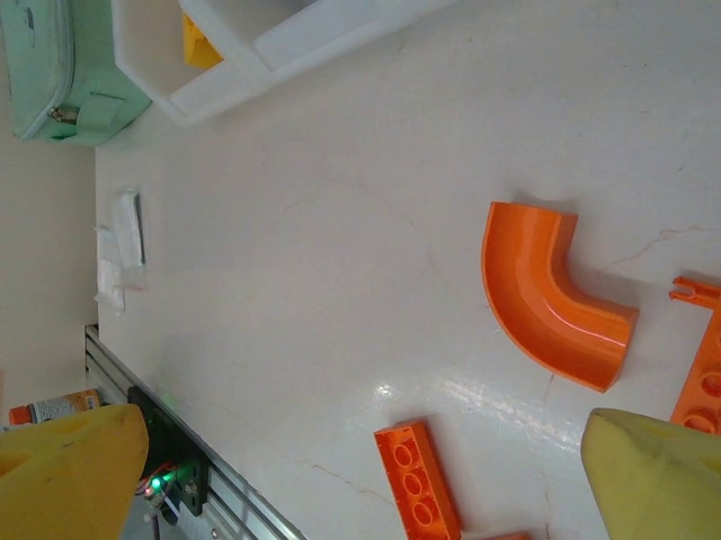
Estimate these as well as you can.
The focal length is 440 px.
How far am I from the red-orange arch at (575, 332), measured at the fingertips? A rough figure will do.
12 cm
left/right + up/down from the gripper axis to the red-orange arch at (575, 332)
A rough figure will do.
9 cm to the right / 3 cm down
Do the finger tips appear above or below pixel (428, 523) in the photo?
above
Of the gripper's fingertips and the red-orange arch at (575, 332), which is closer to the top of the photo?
the red-orange arch at (575, 332)
